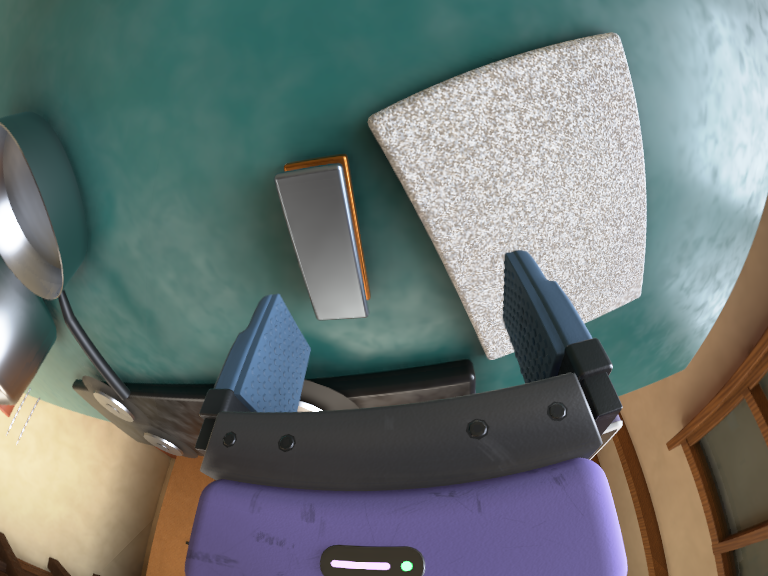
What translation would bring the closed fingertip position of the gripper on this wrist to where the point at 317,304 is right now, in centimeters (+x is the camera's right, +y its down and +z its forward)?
(-6.3, 0.6, 13.0)

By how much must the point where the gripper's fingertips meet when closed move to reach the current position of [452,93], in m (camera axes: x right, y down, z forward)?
(0.041, -0.139, 0.041)

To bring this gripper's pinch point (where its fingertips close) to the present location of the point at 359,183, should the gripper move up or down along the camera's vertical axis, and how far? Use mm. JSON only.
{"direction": "up", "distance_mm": 90}

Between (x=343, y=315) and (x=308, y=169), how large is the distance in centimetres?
13.2

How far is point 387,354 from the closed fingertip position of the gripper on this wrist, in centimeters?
23.7

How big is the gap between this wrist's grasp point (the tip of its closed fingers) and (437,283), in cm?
16.5

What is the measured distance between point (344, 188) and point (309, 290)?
9.5cm

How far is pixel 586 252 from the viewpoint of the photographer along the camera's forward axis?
24.7 cm

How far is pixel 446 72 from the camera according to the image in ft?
0.56

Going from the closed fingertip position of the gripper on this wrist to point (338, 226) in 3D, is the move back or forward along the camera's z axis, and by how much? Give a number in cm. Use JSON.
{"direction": "forward", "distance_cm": 8.3}

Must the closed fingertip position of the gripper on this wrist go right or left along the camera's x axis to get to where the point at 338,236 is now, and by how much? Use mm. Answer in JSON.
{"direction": "left", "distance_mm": 39}

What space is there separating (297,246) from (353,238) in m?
0.04

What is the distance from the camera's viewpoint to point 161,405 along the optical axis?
0.43 meters

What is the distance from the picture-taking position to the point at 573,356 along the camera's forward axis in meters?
0.07

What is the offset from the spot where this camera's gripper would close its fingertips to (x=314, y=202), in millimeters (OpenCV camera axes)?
(-53, -68, 71)

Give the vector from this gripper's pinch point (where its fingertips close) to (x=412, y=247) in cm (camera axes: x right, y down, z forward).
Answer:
(2.0, -4.4, 13.3)

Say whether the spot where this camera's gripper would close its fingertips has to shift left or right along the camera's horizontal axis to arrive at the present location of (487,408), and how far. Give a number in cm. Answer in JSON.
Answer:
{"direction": "right", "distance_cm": 1.7}

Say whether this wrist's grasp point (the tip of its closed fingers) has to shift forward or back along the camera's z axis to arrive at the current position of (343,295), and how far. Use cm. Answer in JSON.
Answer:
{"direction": "forward", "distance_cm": 12.4}

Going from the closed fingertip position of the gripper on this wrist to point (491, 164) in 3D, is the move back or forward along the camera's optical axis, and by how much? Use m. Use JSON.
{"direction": "forward", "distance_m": 0.072}

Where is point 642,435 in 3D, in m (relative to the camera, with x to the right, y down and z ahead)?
(2.023, 1.154, 1.561)
